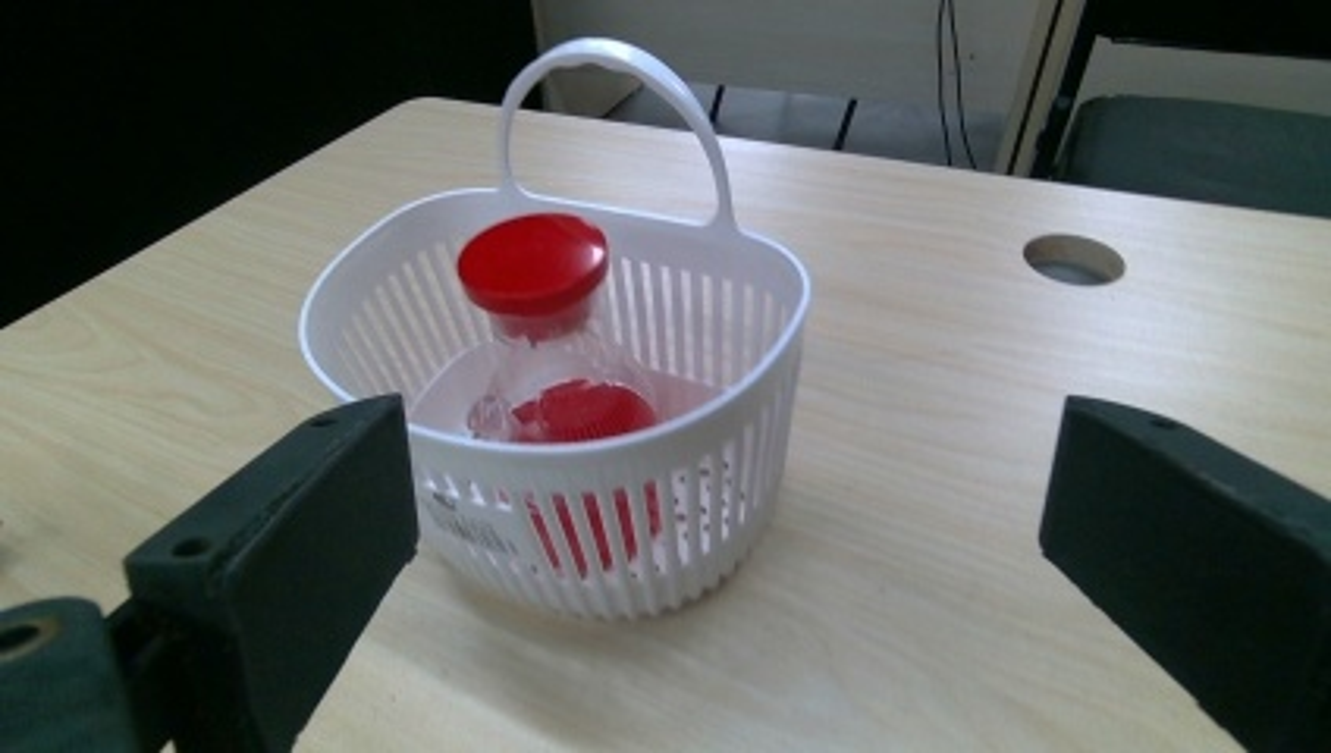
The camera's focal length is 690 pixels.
(1) What's the actual width across the red cap at x=535, y=265 (centimeters)? A rough figure will do. Return JSON.
Solution: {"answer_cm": 4}
(2) Find which of the red cap at x=535, y=265 and the white slotted basket at x=739, y=337 lies farther from the camera. Return JSON.
Solution: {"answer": "white slotted basket"}
(3) Give the 3D distance separating the white slotted basket at x=739, y=337 and the red cap at x=535, y=265. (Unit: centimeters) A rough figure will do. Return JSON.
Solution: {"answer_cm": 9}
